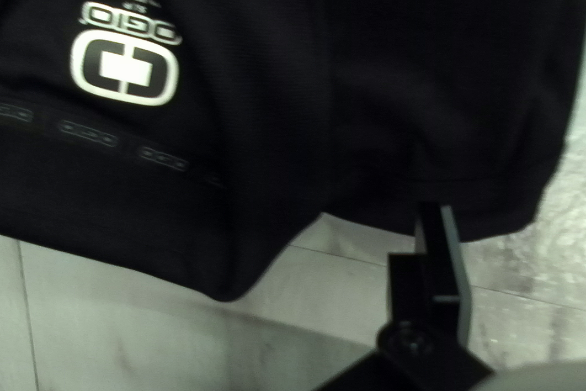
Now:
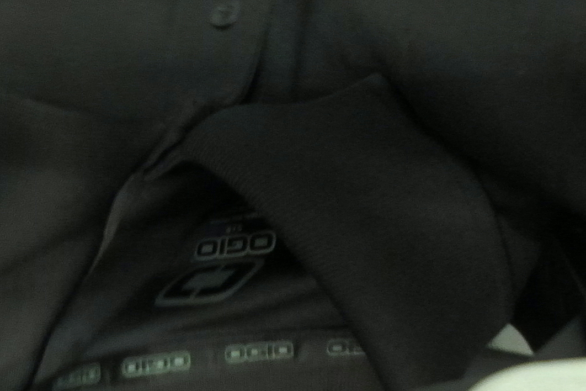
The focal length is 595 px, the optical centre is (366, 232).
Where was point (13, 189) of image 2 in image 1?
out of view
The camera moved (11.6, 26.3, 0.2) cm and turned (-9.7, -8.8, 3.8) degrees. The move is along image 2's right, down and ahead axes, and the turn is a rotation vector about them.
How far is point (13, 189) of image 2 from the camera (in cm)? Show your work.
In image 1: out of view, so can't triangulate
Depth by eye ≈ 16.3 cm
